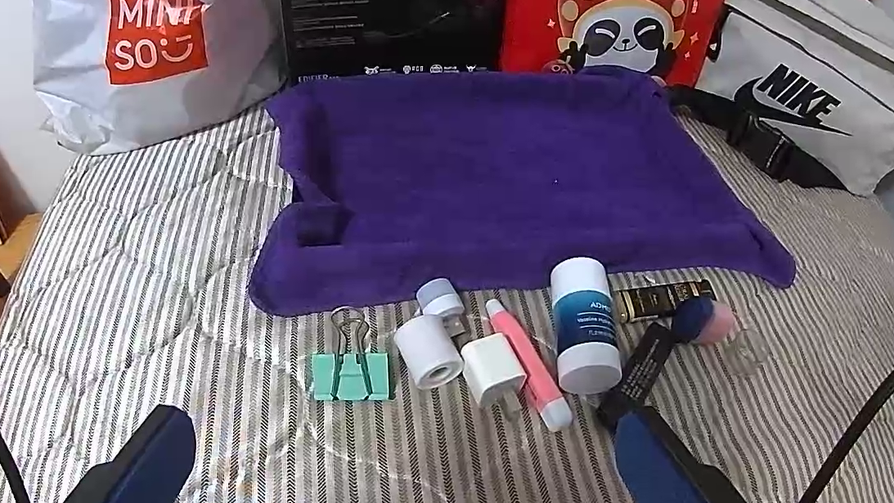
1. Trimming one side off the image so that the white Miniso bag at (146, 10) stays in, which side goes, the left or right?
right
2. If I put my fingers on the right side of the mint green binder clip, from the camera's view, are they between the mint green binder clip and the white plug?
yes
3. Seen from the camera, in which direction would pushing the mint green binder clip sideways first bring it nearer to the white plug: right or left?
right
